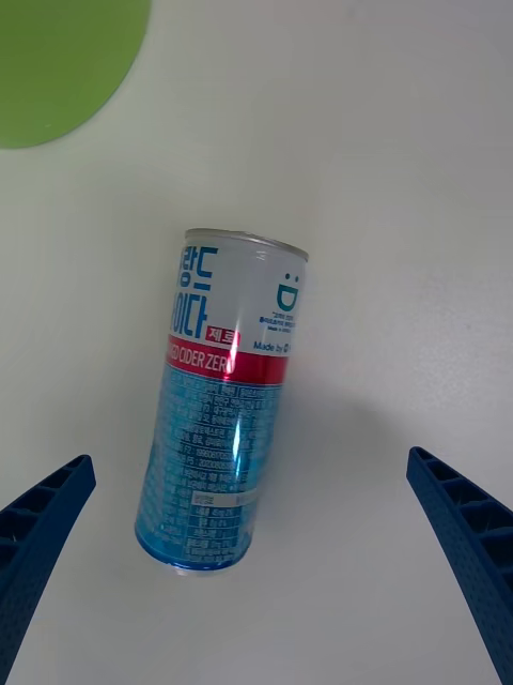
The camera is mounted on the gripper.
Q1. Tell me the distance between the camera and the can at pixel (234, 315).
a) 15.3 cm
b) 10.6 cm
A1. a) 15.3 cm

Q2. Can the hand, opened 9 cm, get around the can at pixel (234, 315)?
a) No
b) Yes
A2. b) Yes

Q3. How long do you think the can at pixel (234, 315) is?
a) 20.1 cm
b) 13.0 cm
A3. b) 13.0 cm

